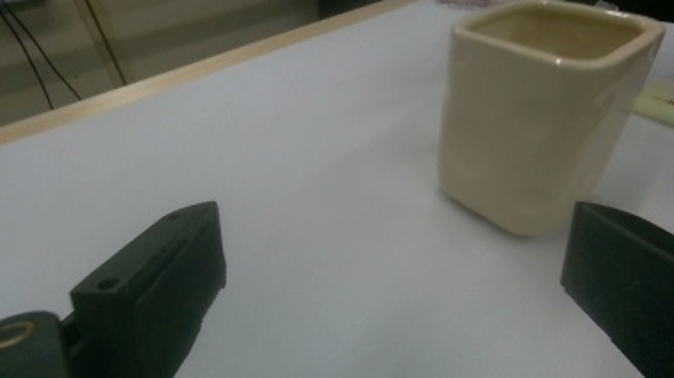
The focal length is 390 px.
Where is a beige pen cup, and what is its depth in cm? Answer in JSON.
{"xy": [551, 57], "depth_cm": 16.1}
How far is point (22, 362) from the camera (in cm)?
5.1
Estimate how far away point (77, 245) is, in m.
0.243
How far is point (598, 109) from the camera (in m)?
0.170
